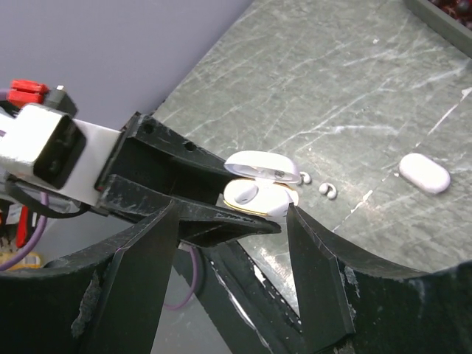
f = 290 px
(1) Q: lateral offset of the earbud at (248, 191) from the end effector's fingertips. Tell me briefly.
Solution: Maybe 1.0 centimeters to the right.
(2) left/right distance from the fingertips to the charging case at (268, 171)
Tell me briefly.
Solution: 2.2 centimeters to the right.
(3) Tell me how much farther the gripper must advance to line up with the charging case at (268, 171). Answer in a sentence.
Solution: I'd say 4.2 centimeters.
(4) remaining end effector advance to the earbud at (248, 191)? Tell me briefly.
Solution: 3.4 centimeters from the fingertips.
